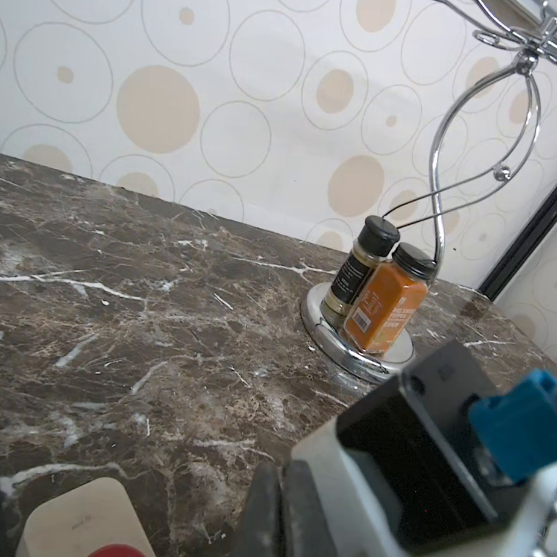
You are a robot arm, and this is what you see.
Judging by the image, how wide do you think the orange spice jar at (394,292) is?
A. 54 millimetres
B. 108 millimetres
A
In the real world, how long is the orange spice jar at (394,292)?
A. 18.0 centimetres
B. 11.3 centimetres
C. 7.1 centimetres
B
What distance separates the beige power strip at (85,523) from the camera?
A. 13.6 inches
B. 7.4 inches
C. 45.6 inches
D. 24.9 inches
B
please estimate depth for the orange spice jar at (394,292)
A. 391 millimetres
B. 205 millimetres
A
